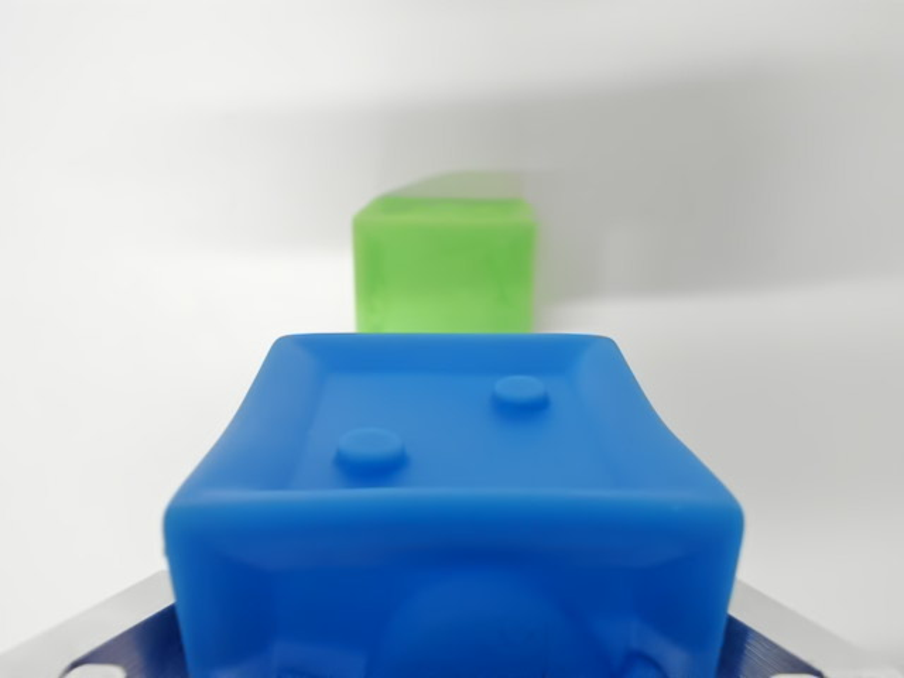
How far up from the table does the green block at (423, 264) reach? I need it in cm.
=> 5.2
